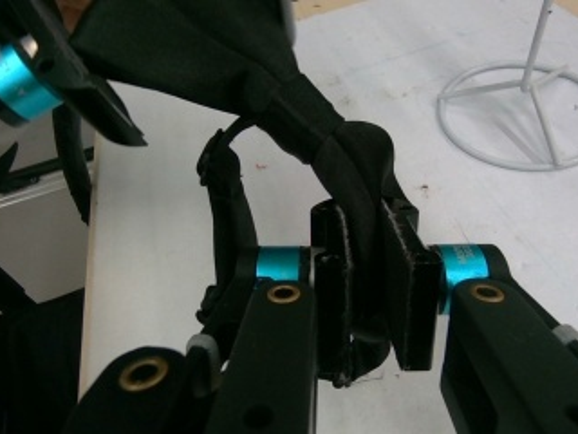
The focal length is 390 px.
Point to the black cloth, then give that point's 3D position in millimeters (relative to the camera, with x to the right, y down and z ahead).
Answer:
[298, 109], at (2, -24, 87)

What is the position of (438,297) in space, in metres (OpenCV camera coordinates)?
(0.029, 0.015, 0.073)

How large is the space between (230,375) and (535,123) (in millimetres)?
347

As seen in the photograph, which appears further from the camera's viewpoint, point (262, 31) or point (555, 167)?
point (555, 167)

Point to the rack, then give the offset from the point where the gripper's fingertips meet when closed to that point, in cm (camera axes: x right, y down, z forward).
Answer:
[531,85], offset (17.1, -10.8, 17.9)

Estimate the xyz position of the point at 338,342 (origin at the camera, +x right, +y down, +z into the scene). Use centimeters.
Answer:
(1.0, 2.5, 7.9)

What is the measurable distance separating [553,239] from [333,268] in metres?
0.24

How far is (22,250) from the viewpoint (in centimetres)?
126.2

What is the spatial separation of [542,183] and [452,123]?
90 millimetres

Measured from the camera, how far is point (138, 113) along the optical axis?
431 mm

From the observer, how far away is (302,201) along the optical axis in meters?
0.31

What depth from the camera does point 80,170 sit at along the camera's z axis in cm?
33.1

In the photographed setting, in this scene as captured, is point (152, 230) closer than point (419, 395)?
No

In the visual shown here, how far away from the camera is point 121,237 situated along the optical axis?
0.33 metres

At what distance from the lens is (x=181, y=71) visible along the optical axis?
87 millimetres

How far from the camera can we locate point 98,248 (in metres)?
0.33

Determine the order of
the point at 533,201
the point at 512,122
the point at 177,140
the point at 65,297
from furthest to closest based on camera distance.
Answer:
the point at 65,297, the point at 177,140, the point at 512,122, the point at 533,201

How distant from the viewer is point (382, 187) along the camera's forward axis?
0.09m

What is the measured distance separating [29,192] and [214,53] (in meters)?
1.59
